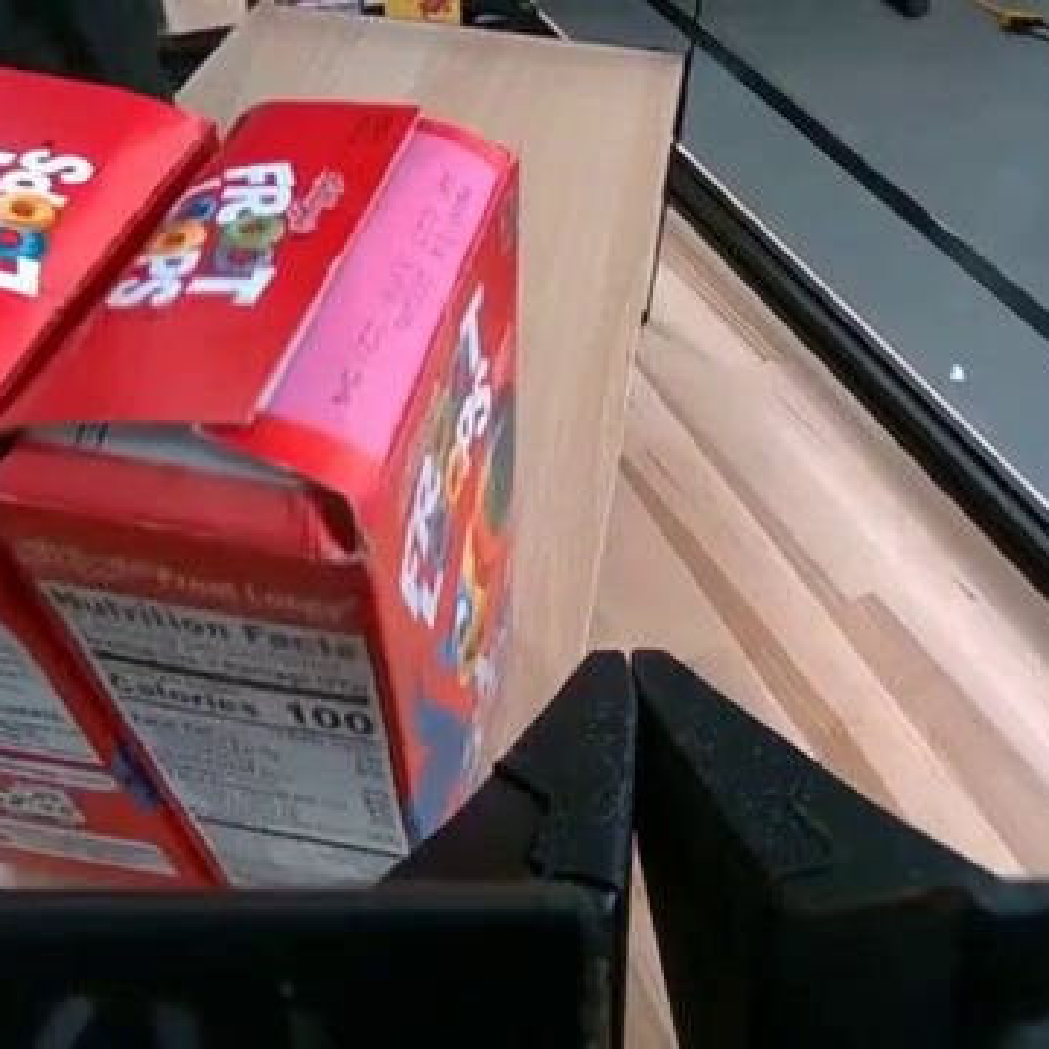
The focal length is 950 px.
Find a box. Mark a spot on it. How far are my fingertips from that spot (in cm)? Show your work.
Where the fingertips would meet: pixel (638, 687), depth ≈ 10.9 cm
Box: pixel (243, 496), depth ≈ 8.7 cm
Forward = object depth - fingertip depth = 8.7 - 10.9 = -2.2 cm
Right of the fingertips ≈ -3.9 cm
Down from the fingertips ≈ -2.1 cm
Straight-line distance = sqrt(forward^2 + right^2 + down^2) = sqrt((-2.2)^2 + (-3.9)^2 + (-2.1)^2) = 4.9 cm
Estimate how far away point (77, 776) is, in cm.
13.7
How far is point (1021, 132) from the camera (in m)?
2.494
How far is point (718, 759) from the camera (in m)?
0.076
